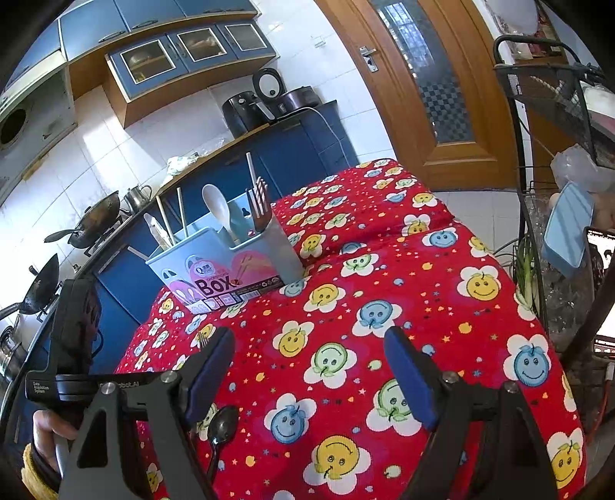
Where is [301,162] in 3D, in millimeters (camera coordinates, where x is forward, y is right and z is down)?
(1176, -34, -564)

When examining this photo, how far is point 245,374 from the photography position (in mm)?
188

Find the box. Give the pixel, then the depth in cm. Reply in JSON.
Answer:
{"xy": [230, 265], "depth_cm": 25.8}

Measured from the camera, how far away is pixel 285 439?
0.12m

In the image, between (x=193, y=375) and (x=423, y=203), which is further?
(x=423, y=203)

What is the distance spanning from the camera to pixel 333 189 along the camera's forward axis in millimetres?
440

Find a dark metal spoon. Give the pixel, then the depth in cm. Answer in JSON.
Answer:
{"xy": [223, 427], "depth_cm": 14.8}

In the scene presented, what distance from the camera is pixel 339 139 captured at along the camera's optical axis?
1.37 meters

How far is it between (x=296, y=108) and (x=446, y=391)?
156.6cm

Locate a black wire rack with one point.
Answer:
[538,153]

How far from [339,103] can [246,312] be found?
1563 mm

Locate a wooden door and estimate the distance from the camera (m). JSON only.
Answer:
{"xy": [441, 96], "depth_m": 0.885}

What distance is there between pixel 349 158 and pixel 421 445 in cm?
161.5

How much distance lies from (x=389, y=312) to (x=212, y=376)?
0.442ft

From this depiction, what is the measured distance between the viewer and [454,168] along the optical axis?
113.1 cm

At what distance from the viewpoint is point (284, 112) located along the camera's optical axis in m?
1.27

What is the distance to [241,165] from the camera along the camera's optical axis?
3.043 feet

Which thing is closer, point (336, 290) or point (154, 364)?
point (336, 290)

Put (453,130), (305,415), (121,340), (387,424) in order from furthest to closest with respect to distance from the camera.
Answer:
(453,130)
(121,340)
(305,415)
(387,424)

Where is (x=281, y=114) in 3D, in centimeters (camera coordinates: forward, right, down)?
(126.8, -17.0, -97.0)

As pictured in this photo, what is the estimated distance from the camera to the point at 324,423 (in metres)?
0.12
